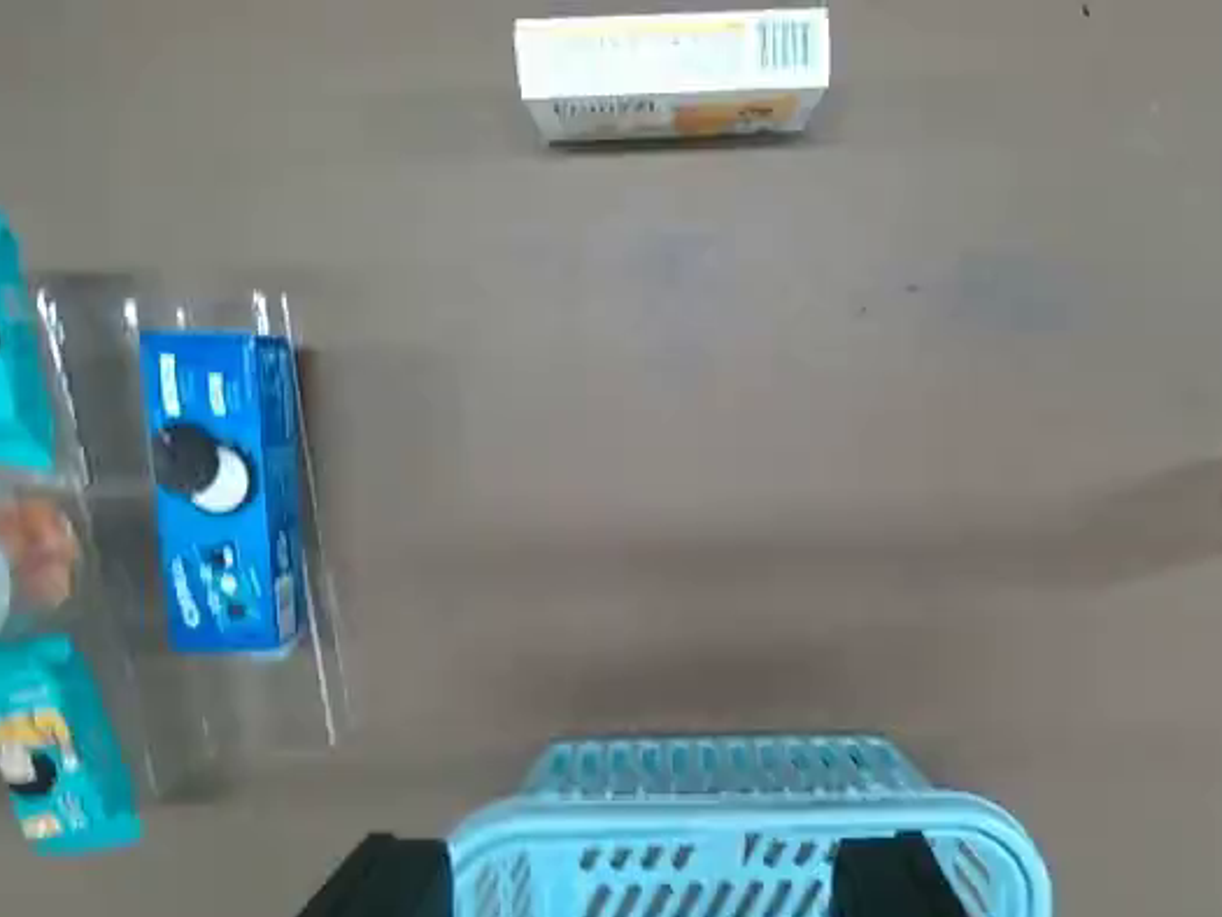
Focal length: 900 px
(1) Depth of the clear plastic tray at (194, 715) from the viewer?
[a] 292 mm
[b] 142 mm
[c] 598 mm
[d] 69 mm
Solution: [c]
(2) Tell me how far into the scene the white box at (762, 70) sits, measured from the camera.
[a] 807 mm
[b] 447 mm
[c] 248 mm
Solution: [b]
